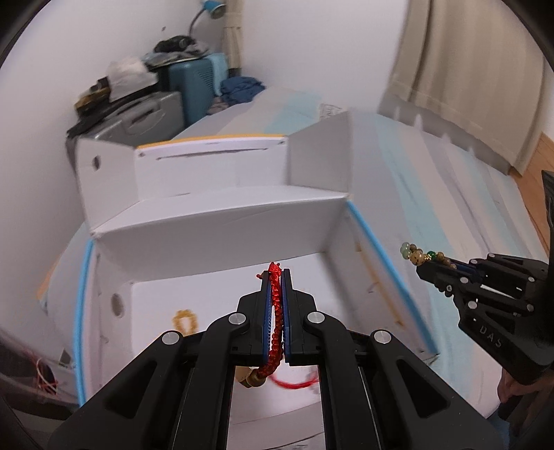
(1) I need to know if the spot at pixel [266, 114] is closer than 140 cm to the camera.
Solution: Yes.
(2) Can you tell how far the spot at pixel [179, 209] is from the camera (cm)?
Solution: 24.0 cm.
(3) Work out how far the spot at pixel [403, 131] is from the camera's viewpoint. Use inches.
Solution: 34.4 in.
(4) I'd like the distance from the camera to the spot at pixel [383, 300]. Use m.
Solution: 0.219 m.
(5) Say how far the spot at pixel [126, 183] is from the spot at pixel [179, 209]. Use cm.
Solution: 18.1 cm.
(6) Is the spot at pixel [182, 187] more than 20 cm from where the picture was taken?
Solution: Yes.
